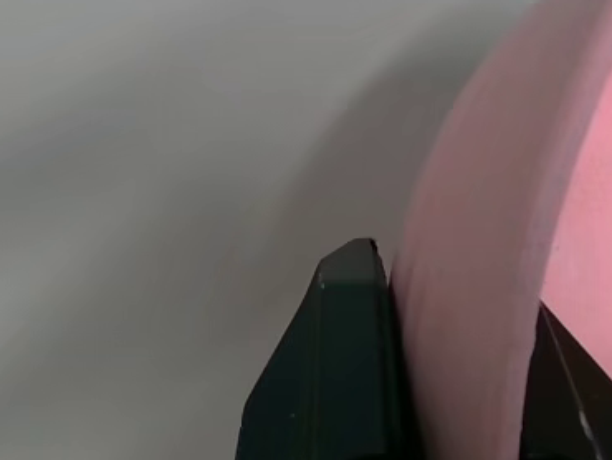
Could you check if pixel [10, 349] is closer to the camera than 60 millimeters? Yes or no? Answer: no
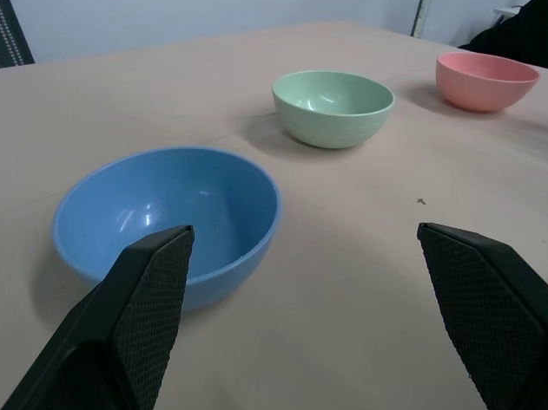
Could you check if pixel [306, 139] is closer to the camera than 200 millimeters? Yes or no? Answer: no
